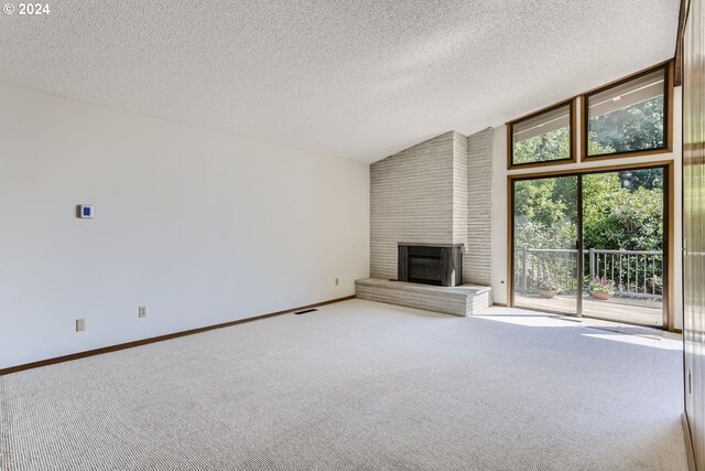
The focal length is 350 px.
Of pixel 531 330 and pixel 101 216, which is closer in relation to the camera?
pixel 101 216

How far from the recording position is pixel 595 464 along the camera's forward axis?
1.82 m

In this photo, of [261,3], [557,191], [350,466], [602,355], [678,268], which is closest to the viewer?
[350,466]

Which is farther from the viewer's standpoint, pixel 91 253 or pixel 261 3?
pixel 91 253

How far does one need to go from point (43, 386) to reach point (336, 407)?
230cm

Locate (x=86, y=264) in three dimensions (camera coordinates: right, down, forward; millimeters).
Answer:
(-2585, 278, 3441)

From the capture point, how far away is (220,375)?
295 cm

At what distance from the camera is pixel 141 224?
150 inches

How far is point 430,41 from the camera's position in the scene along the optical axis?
125 inches

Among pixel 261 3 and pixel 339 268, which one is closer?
pixel 261 3

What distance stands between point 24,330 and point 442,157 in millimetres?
5451

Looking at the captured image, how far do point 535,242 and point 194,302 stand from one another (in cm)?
483

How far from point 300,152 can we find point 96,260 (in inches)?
118

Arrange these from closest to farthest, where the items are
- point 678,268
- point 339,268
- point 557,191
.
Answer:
point 678,268
point 557,191
point 339,268

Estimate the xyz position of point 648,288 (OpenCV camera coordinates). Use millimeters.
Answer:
(3829, 685, 4586)

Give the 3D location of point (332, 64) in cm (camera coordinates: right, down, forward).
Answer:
(-19, -161, 335)

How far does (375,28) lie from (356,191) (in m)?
3.62

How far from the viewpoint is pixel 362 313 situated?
513 centimetres

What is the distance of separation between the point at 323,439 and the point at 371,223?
16.0ft

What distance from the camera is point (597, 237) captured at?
4.82 metres

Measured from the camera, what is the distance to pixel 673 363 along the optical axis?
3.23 meters

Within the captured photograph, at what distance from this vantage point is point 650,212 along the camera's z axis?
14.5ft

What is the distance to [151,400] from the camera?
2.50 m
